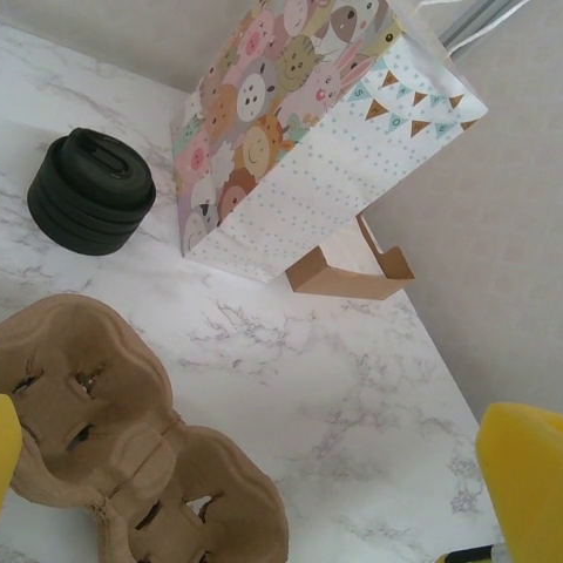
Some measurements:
In a sideways sweep starting at the far right edge of the camera view, does the gripper line up with the brown cup carrier after or before its current spot?
(A) after (B) before
A
To tow the brown cup carrier further from the centre of the photo, which side of it should the rope be tied to, right or left?
(A) right (B) left
B
